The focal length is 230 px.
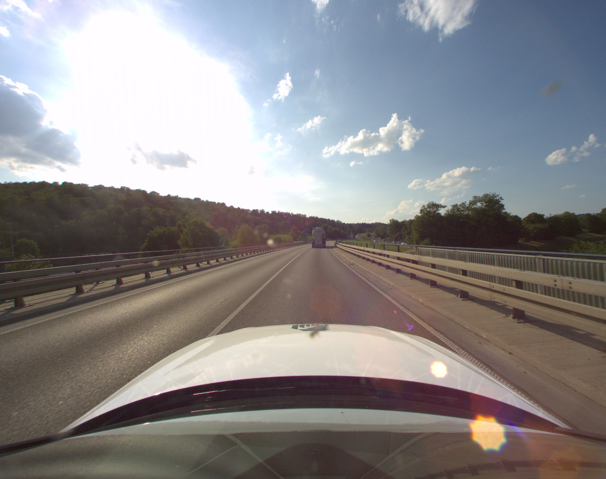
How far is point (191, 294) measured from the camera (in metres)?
5.95

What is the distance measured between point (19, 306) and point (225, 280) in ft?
14.7

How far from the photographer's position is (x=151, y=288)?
266 inches

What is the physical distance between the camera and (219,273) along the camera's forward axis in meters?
9.79

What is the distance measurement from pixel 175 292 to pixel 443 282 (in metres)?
7.26

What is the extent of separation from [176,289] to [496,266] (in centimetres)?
775

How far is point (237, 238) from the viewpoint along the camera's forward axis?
6999 centimetres

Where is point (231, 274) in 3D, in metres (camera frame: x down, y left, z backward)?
(1.47, 3.13, -9.31)

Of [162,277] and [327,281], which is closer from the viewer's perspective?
[327,281]

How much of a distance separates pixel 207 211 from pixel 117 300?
7580cm

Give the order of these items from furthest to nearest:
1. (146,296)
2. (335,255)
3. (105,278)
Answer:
(335,255) → (105,278) → (146,296)

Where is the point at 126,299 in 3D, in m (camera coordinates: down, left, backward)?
(1.48, 4.42, -5.54)

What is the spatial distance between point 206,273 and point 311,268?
182 inches

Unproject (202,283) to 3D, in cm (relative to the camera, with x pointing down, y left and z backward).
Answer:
(147, 342, -742)

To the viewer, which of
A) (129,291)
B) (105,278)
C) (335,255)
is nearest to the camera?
(129,291)

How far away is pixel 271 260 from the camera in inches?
605

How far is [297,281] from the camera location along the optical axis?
7.56 meters

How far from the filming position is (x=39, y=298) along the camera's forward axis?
5519 mm

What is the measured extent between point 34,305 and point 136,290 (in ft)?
6.45

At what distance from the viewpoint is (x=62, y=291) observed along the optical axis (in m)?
6.33

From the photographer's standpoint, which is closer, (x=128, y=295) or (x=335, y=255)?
(x=128, y=295)

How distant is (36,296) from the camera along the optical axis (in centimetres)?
576
